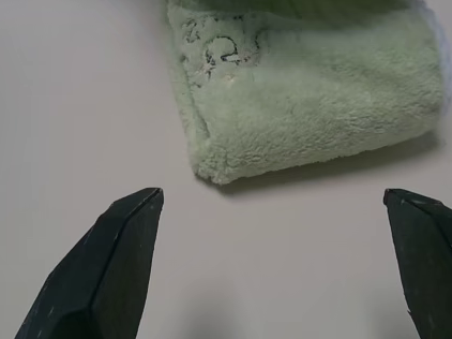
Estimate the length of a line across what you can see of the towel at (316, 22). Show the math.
Physical size ~ 13.8 cm
Edges: (169, 56), (419, 0)
Size in the image = sqrt((419 - 169)**2 + (56 - 0)**2) = 256 px
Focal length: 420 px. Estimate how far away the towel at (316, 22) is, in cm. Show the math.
Distance = focal length * physical size / size in the image = 420 * 13.8 / 256 = 22.6 cm
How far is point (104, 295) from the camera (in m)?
0.08
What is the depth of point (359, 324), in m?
0.18
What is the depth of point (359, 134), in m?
0.20
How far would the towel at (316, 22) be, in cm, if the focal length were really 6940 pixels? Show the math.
Distance = focal length * physical size / size in the image = 6940 * 13.8 / 256 = 374.1 cm
